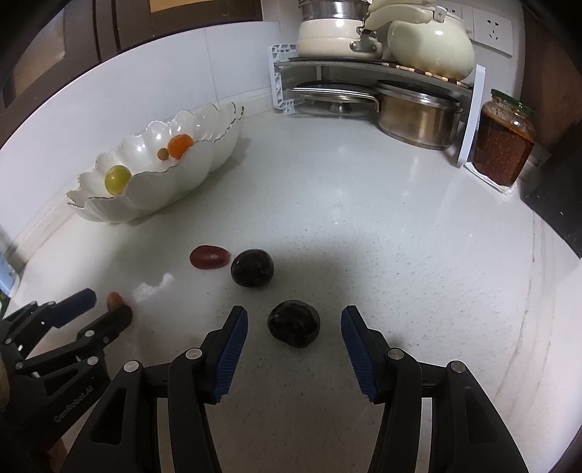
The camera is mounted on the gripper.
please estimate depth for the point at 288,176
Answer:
About 249 millimeters.
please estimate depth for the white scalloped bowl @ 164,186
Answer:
About 183 millimeters.
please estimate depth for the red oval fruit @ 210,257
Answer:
About 163 millimeters.
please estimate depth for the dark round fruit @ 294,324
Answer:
About 116 millimeters.
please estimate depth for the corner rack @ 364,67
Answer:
About 247 millimeters.
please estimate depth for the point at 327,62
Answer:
About 274 millimeters.
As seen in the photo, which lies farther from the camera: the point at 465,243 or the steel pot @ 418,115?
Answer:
The steel pot @ 418,115.
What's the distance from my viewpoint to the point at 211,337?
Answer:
About 88 millimeters.
